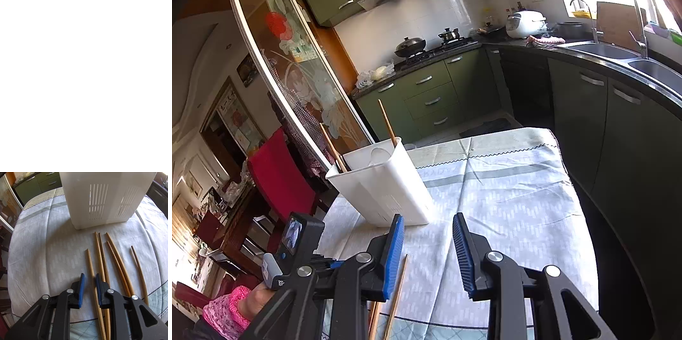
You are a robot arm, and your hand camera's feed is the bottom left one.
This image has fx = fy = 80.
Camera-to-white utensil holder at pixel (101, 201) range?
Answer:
Roughly 9.5 cm
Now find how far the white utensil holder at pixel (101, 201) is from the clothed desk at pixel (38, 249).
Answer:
Roughly 14.6 cm
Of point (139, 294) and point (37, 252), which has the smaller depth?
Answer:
Point (139, 294)
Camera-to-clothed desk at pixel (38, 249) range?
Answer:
Roughly 14.9 cm
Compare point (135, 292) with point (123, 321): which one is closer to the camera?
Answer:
Point (123, 321)
